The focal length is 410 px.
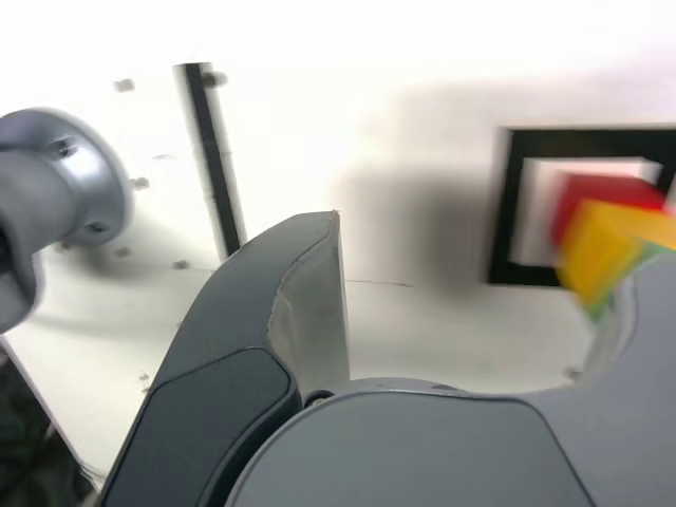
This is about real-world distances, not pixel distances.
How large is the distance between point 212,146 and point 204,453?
24.0 cm

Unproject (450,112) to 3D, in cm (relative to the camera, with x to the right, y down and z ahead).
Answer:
(6.5, -7.9, 23.0)

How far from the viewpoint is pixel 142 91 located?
26.0 centimetres

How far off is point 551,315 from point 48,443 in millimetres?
1106

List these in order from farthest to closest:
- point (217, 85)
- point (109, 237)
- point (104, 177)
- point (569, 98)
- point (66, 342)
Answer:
1. point (66, 342)
2. point (109, 237)
3. point (104, 177)
4. point (217, 85)
5. point (569, 98)

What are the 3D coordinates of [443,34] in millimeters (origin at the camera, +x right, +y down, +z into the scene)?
(56, -114, 211)

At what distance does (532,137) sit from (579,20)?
5.8 centimetres

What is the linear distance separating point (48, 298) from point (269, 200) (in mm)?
261

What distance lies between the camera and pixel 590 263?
19.5cm

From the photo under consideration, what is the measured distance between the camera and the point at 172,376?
0.07m

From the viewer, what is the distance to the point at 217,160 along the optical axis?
0.901 feet

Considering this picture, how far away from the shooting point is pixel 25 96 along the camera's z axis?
0.915 ft

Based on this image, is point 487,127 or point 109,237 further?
point 109,237

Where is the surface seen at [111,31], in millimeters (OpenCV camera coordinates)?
(-134, -134, 245)

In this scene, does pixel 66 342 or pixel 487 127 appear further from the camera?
pixel 66 342

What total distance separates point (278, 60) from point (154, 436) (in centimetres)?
22.0

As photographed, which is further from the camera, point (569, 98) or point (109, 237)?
point (109, 237)

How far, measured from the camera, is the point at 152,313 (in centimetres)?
36.6

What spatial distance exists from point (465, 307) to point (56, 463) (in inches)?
42.15

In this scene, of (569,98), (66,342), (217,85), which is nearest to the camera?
(569,98)

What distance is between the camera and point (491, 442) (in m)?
0.05

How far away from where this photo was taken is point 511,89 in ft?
0.71

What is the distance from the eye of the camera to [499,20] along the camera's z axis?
0.668 feet
